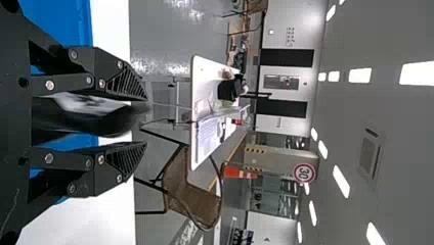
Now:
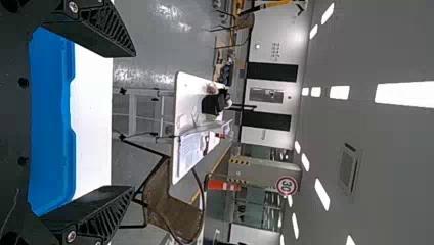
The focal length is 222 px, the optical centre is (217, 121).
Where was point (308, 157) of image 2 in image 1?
[326, 144]
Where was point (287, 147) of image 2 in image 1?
[303, 135]
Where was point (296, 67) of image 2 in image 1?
[312, 52]
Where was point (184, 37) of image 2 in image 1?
[197, 24]
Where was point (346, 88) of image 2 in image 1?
[367, 70]
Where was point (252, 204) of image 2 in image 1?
[268, 192]
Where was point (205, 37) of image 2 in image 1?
[217, 23]
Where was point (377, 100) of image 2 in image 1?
[402, 82]
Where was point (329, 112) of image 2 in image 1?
[348, 97]
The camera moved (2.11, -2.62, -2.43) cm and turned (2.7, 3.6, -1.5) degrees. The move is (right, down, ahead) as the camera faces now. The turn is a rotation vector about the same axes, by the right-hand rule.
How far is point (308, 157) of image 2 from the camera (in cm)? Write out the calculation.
Match in image 1: (326, 144)
Lens distortion: small
Without the rotation = (326, 144) rotated by (-2.7, -3.6, 1.5) degrees = (309, 156)
Disparity in x = 309 − 308 = 1 px, too small to triangulate
Depth by eye ≈ 680.2 cm
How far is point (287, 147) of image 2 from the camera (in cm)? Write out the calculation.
Match in image 1: (303, 135)
Lens distortion: small
Without the rotation = (303, 135) rotated by (-2.7, -3.6, 1.5) degrees = (287, 147)
Disparity in x = 287 − 287 = 0 px, too small to triangulate
Depth by eye ≈ 935.3 cm
